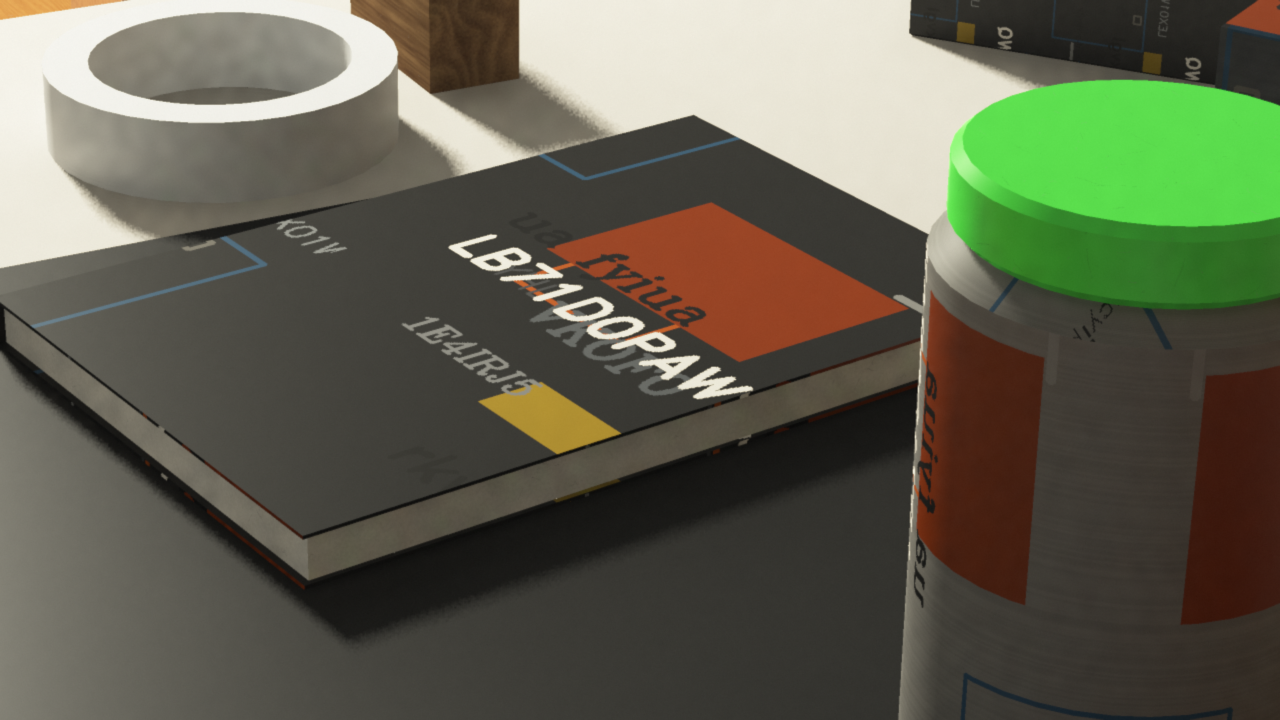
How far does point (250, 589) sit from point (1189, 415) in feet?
0.811

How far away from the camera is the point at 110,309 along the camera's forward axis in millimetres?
806

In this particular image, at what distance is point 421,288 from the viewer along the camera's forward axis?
82.1cm

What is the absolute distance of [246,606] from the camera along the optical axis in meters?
0.704

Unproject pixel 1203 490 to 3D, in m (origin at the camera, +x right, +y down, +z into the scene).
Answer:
(0.095, 0.022, 0.549)

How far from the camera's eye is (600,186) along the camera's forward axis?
882 millimetres

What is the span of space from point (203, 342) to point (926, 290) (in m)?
0.269

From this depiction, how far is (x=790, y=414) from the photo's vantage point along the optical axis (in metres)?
0.784

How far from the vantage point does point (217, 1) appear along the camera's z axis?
98.3 cm

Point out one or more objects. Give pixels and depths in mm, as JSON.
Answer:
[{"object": "book", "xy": [485, 341], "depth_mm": 793}]

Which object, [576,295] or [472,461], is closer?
[472,461]

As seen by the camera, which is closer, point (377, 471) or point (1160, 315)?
point (1160, 315)

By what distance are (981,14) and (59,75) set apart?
0.951 ft

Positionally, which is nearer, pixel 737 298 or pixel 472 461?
pixel 472 461

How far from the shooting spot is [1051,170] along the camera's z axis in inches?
21.78

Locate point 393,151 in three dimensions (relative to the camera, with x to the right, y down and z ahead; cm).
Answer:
(-7.1, -6.0, 94.2)

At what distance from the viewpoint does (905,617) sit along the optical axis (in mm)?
605

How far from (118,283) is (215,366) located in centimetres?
5.5
